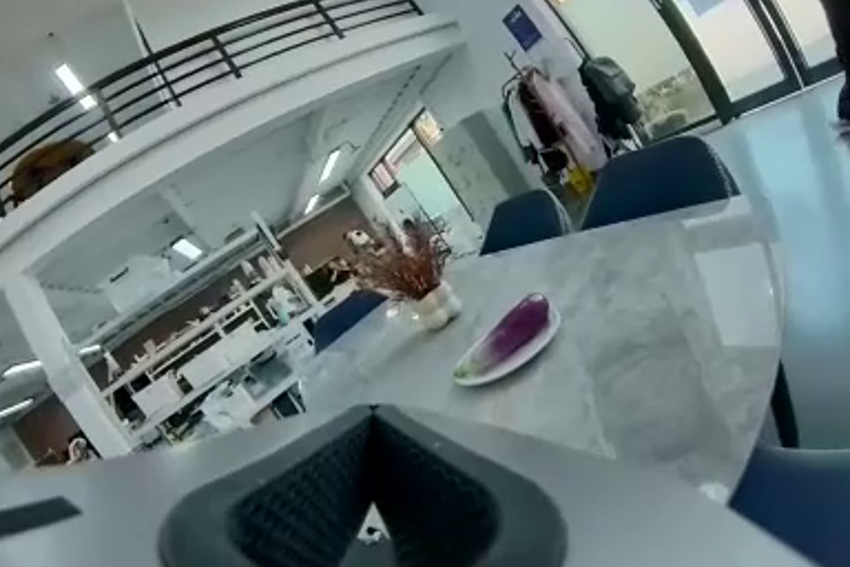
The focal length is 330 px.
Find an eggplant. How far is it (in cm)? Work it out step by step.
Pixel: (527, 317)
Endpoints: (469, 377), (546, 300)
Size in pixels = sqrt((546 - 469)^2 + (377 - 300)^2) = 109 px
True size ≈ 15.7 cm
Distance = focal length * true size / size in pixels = 330 * 15.7 / 109 = 47.5 cm
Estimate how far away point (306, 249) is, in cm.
518.5
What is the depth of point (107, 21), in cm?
276.0
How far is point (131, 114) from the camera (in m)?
2.614
